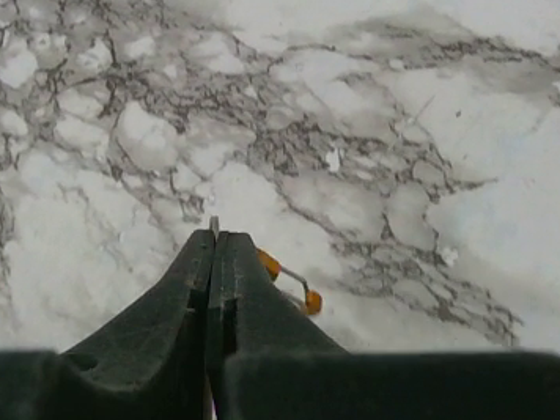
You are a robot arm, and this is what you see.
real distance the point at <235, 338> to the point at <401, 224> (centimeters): 14.8
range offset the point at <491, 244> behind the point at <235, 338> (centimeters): 12.8
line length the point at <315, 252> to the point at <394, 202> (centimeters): 3.4
